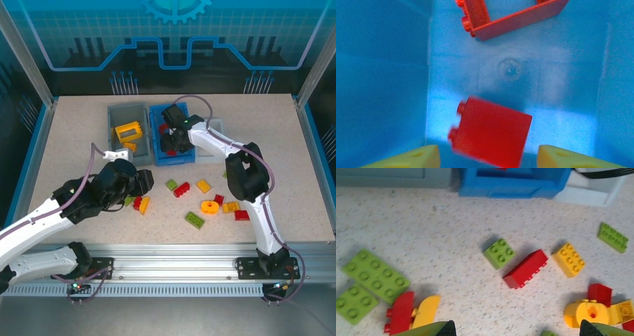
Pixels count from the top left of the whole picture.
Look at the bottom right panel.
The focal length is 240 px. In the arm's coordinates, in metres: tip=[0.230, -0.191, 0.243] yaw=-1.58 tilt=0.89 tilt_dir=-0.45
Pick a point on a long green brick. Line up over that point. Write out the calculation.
Long green brick: at (375, 276)
Where the gripper would land: (429, 325)
Offset right in the image: about -0.064 m
Offset up in the image: about 0.051 m
Image right, in the arm's axes = (cos(yaw), sin(yaw)) = (cos(-1.58), sin(-1.58)) = (-0.009, -1.000)
Image up, in the arm's axes = (-sin(yaw), cos(yaw)) = (1.000, -0.009)
Move = offset right * image right + offset up * image up = -0.064 * (-0.009, -1.000) + 0.051 * (1.000, -0.009) = (0.052, 0.064) m
New position = tip + move = (0.230, -0.191) + (0.052, 0.064) = (0.282, -0.127) m
Distance to move = sqrt(0.052^2 + 0.064^2) = 0.082 m
Already lined up (within 0.02 m)? 0.082 >= 0.02, so no
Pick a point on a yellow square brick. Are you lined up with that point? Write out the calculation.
Yellow square brick: at (570, 260)
Where the gripper would land: (429, 325)
Offset right in the image: about 0.197 m
Offset up in the image: about 0.099 m
Image right, in the arm's axes = (cos(yaw), sin(yaw)) = (cos(-1.58), sin(-1.58)) = (-0.009, -1.000)
Image up, in the arm's axes = (-sin(yaw), cos(yaw)) = (1.000, -0.009)
Move = offset right * image right + offset up * image up = 0.197 * (-0.009, -1.000) + 0.099 * (1.000, -0.009) = (0.097, -0.198) m
New position = tip + move = (0.230, -0.191) + (0.097, -0.198) = (0.327, -0.389) m
Distance to move = sqrt(0.097^2 + (-0.198)^2) = 0.220 m
Lined up (within 0.02 m)? 0.220 >= 0.02, so no
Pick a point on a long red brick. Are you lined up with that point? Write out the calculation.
Long red brick: at (526, 269)
Where the gripper would land: (429, 325)
Offset right in the image: about 0.113 m
Offset up in the image: about 0.074 m
Image right, in the arm's axes = (cos(yaw), sin(yaw)) = (cos(-1.58), sin(-1.58)) = (-0.009, -1.000)
Image up, in the arm's axes = (-sin(yaw), cos(yaw)) = (1.000, -0.009)
Move = offset right * image right + offset up * image up = 0.113 * (-0.009, -1.000) + 0.074 * (1.000, -0.009) = (0.073, -0.114) m
New position = tip + move = (0.230, -0.191) + (0.073, -0.114) = (0.303, -0.305) m
Distance to move = sqrt(0.073^2 + (-0.114)^2) = 0.135 m
Lined up (within 0.02 m)? 0.135 >= 0.02, so no
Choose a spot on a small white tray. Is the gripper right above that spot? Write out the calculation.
Small white tray: at (599, 188)
Where the gripper would land: (429, 325)
Offset right in the image: about 0.262 m
Offset up in the image: about 0.235 m
Image right, in the arm's axes = (cos(yaw), sin(yaw)) = (cos(-1.58), sin(-1.58)) = (-0.009, -1.000)
Image up, in the arm's axes = (-sin(yaw), cos(yaw)) = (1.000, -0.009)
Move = offset right * image right + offset up * image up = 0.262 * (-0.009, -1.000) + 0.235 * (1.000, -0.009) = (0.233, -0.264) m
New position = tip + move = (0.230, -0.191) + (0.233, -0.264) = (0.463, -0.455) m
Distance to move = sqrt(0.233^2 + (-0.264)^2) = 0.352 m
Lined up (within 0.02 m)? 0.352 >= 0.02, so no
